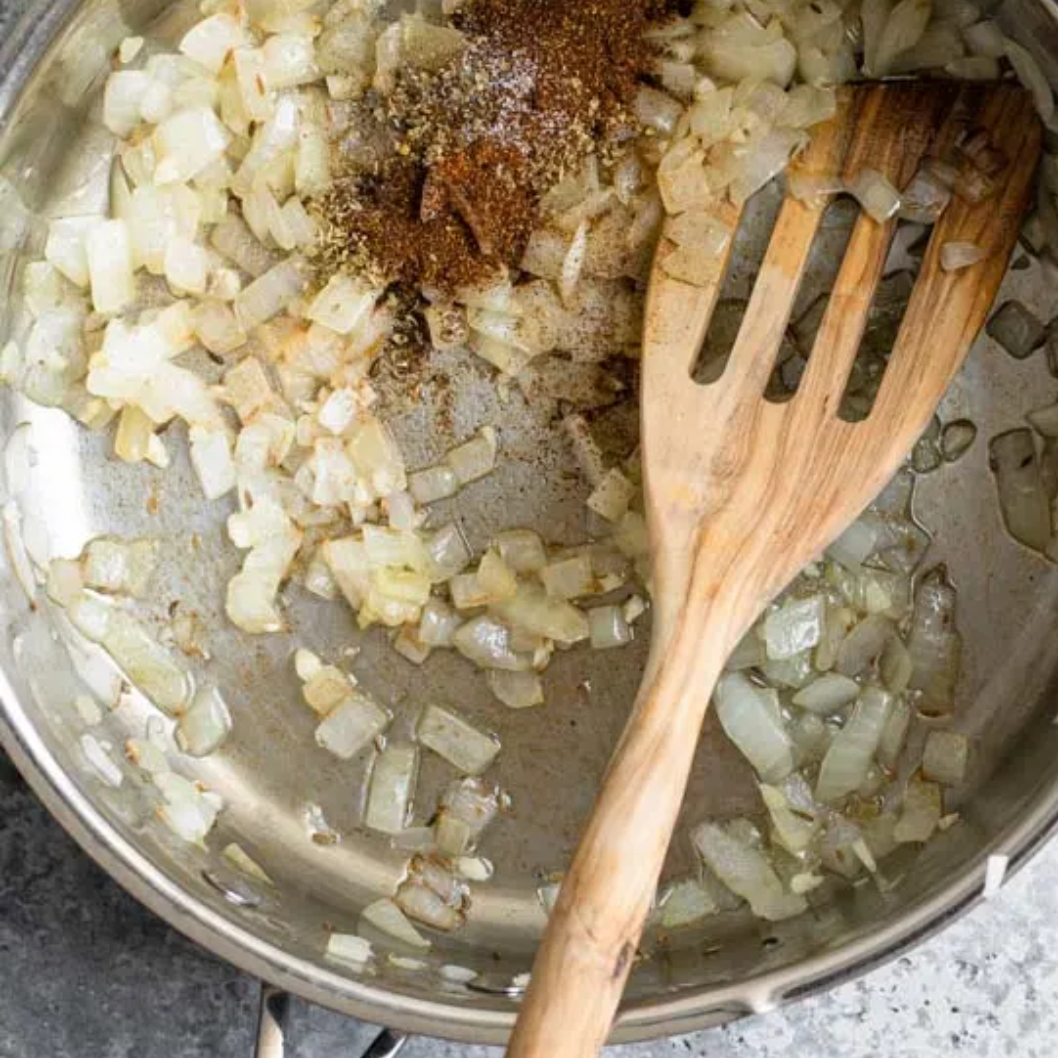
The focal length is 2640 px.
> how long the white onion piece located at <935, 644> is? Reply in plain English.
The physical length of the white onion piece located at <935, 644> comes to roughly 0.037 m.
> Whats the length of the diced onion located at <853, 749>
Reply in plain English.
The longest side of the diced onion located at <853, 749> is approximately 0.030 m.
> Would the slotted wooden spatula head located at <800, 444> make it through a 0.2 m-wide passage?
Yep
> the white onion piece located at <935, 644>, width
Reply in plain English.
The white onion piece located at <935, 644> measures 0.013 m across.
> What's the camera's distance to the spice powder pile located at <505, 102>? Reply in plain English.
The spice powder pile located at <505, 102> appears at a camera distance of 0.630 m.
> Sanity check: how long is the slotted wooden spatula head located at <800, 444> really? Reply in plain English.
Measured along its longest side, the slotted wooden spatula head located at <800, 444> is about 0.147 m.
